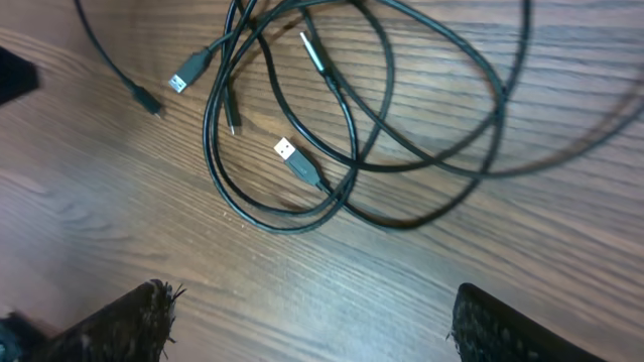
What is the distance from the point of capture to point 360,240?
246 millimetres

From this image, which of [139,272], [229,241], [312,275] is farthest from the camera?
[139,272]

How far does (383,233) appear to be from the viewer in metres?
0.239

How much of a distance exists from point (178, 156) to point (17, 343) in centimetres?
35.6

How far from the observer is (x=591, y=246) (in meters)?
0.194

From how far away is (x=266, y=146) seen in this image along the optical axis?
0.263m

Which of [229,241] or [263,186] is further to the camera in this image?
[229,241]

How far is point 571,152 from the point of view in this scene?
190 millimetres

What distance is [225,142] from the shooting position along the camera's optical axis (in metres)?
0.277

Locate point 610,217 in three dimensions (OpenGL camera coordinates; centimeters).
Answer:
(16.6, -2.1, -18.8)

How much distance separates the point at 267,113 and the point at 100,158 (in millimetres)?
207

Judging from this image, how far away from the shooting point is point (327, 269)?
0.853 feet

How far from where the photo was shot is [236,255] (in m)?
0.291

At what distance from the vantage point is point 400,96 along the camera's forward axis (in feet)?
0.722

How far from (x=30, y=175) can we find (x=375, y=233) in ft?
1.373

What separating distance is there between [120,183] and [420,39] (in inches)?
12.24

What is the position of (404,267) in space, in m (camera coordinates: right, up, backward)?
(0.060, -0.063, -0.237)

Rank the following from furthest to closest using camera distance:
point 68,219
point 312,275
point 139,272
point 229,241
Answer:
point 68,219 > point 139,272 > point 229,241 > point 312,275

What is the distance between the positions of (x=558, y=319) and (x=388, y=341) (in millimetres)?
114

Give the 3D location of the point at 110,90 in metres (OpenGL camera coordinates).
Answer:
(-0.209, 0.089, -0.317)

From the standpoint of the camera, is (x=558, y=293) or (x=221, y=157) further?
(x=221, y=157)

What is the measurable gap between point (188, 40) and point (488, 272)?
29.3cm
